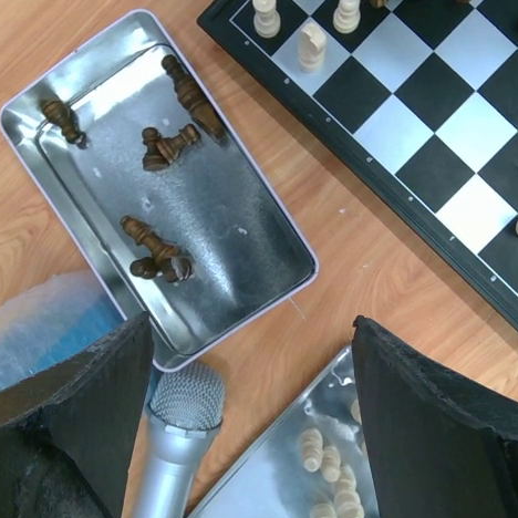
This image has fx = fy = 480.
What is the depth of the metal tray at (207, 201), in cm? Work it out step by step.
Physical size ≈ 19.9 cm
Opposite edges: (68, 56), (245, 323)
Size in pixels = √((245 − 68)² + (323 − 56)²) = 320 px
Depth = focal length × physical size / size in pixels = 480 × 19.9 / 320 = 29.9 cm
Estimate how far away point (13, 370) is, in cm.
20.9
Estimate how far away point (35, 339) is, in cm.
23.1
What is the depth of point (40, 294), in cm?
27.1
